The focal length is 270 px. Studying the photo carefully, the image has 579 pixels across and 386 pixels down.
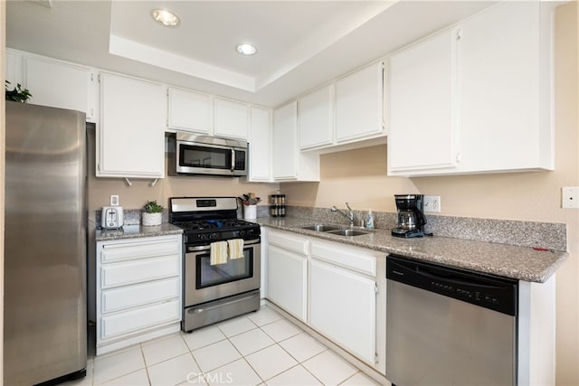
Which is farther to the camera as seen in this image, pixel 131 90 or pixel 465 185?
pixel 131 90

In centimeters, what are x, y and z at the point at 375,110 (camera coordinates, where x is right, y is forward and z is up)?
(67, 208, 64)

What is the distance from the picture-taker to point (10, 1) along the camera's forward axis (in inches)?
56.4

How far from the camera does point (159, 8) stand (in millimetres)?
1727

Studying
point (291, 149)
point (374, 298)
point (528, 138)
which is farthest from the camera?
point (291, 149)

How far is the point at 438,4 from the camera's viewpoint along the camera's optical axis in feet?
4.86

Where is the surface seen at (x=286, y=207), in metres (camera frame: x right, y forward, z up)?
(-0.04, 3.57, -0.19)

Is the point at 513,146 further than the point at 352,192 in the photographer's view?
No

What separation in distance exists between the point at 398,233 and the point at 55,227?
2.23 m

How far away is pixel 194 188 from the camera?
9.96ft

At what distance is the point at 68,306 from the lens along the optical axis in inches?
66.4

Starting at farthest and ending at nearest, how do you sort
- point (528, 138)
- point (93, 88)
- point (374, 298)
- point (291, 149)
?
1. point (291, 149)
2. point (93, 88)
3. point (374, 298)
4. point (528, 138)

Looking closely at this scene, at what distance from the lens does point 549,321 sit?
1.42m

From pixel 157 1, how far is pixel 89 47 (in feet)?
2.26

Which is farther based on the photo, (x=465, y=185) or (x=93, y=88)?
(x=93, y=88)

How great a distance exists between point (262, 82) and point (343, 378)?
2558mm

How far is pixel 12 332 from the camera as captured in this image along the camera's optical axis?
1.54m

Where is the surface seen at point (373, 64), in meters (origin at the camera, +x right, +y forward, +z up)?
(0.65, 2.09, 1.00)

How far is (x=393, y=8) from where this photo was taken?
1522 mm

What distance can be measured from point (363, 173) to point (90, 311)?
9.22ft

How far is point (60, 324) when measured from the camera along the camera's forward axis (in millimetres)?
1670

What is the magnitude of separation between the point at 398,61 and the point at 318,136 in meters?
0.95

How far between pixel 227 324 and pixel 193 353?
1.49 ft
